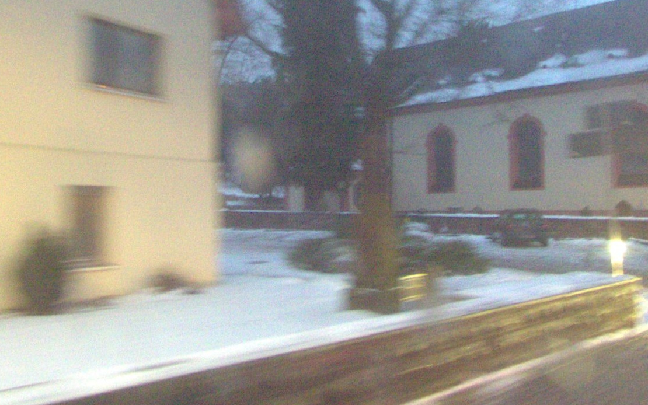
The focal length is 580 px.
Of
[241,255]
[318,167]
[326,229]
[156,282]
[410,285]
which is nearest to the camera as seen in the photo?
[410,285]

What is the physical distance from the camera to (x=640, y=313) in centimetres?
751

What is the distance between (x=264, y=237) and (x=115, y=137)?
65.6ft

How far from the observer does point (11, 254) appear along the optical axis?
7796mm

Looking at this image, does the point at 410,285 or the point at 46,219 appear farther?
the point at 46,219

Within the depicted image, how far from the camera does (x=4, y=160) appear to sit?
7724mm

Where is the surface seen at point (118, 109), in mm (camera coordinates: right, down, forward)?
(-3410, -1485, 9346)

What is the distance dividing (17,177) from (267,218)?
96.3 ft

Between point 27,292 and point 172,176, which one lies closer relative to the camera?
point 27,292

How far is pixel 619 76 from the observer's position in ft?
108

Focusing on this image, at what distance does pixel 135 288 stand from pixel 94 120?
2754 mm

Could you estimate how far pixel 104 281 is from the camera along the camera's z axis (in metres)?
9.01

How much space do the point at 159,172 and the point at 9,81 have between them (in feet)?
9.43

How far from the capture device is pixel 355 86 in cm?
1304

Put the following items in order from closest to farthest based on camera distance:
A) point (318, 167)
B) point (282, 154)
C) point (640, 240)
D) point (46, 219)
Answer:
1. point (46, 219)
2. point (640, 240)
3. point (318, 167)
4. point (282, 154)

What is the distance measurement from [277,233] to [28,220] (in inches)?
921

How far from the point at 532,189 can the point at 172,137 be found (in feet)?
98.0

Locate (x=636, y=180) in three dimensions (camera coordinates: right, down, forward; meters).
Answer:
(16.55, -1.10, 32.79)

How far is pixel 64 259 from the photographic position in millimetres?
7747

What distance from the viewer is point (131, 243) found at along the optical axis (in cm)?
946

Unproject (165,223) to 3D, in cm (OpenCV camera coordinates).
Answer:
(-282, 36, 1007)

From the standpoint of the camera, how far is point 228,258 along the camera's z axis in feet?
54.4
